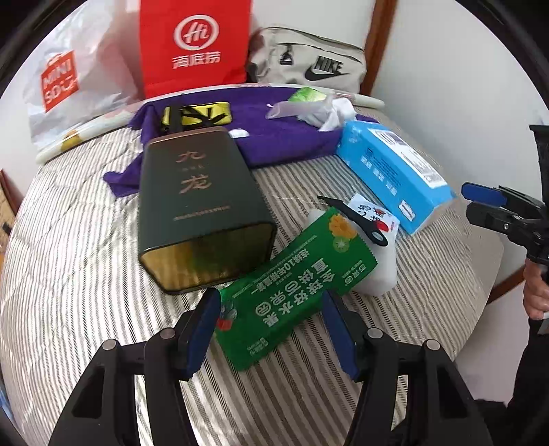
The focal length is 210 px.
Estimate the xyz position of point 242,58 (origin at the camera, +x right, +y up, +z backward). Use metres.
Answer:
(-0.063, 0.390, -0.329)

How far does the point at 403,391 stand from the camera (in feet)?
0.38

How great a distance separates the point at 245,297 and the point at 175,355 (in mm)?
76

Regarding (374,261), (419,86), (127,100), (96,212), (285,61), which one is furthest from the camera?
(419,86)

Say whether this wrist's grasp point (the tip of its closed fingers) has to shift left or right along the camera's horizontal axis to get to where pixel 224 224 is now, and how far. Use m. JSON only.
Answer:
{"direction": "left", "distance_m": 0.024}

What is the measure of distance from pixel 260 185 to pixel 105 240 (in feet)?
0.56

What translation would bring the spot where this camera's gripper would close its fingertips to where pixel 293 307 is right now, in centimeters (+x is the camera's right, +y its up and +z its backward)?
(1.5, -1.1, -0.3)

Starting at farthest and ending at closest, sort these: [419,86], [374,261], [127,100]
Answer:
1. [419,86]
2. [127,100]
3. [374,261]

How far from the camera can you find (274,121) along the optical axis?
306 millimetres

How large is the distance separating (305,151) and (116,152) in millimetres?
275

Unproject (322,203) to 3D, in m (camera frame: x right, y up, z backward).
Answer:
(0.054, 0.037, -0.217)

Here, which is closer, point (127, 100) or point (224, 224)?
point (224, 224)

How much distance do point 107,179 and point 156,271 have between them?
0.465ft

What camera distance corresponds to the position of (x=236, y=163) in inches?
5.39

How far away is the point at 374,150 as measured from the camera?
209mm

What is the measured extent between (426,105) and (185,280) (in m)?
0.79

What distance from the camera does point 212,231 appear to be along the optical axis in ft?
0.34

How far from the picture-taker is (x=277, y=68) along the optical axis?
36.5 centimetres

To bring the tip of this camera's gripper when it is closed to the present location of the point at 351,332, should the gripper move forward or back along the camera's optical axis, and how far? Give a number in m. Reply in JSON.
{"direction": "back", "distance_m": 0.055}

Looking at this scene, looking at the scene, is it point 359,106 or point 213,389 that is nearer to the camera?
point 213,389

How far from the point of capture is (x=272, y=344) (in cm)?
12.9

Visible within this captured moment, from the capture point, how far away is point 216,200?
114 mm

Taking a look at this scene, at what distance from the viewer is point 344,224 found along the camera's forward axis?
5.79 inches

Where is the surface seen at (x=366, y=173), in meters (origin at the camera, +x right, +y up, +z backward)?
(0.119, 0.081, -0.236)

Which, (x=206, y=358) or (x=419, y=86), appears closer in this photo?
(x=206, y=358)

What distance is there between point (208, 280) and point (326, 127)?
0.24 metres

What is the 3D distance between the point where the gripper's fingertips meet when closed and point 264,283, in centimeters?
1.1
